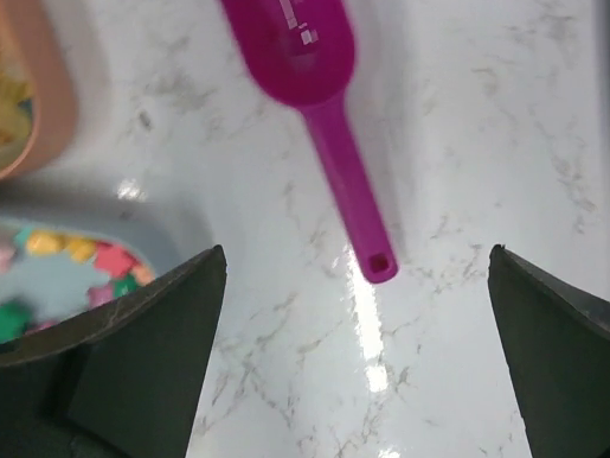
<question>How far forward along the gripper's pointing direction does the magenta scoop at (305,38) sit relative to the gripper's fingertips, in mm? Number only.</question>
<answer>146</answer>
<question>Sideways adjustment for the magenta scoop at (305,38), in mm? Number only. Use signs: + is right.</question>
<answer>-28</answer>
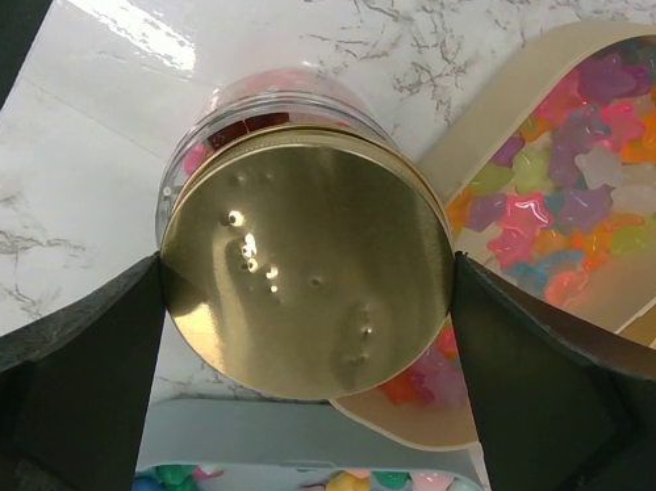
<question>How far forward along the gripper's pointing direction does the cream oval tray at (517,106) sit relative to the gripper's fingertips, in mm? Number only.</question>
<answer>53</answer>
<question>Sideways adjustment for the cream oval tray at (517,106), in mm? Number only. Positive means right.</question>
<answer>+69</answer>
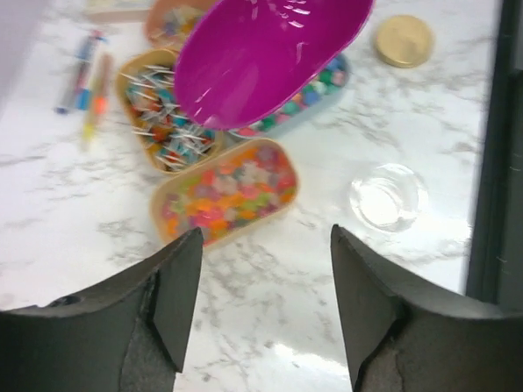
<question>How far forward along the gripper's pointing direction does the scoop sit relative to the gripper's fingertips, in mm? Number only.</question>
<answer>85</answer>
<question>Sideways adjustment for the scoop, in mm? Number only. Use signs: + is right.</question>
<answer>+4</answer>
